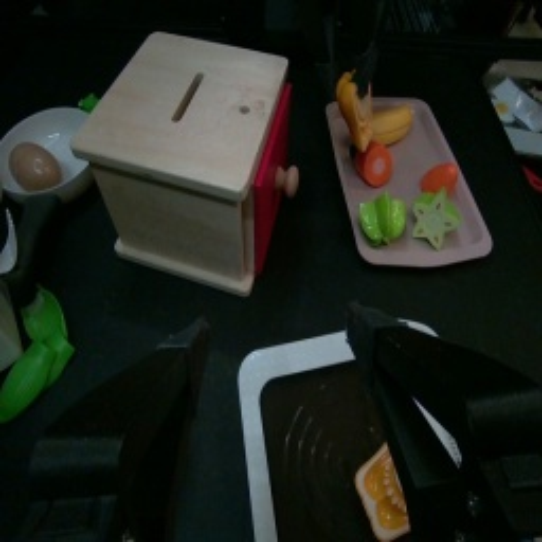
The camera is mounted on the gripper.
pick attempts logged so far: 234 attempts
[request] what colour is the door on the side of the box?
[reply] the door is red.
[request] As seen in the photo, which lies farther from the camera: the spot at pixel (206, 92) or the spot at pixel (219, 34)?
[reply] spot at pixel (219, 34)
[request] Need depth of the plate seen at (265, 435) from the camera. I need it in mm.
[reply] 279
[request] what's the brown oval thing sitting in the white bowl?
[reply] it's an egg, probably a toy one.
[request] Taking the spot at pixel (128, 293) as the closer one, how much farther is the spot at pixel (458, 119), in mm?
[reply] 145
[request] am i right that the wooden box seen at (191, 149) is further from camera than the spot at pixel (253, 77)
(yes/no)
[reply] No.
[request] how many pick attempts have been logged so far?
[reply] 234 attempts
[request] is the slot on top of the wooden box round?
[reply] no, it's a long narrow slot
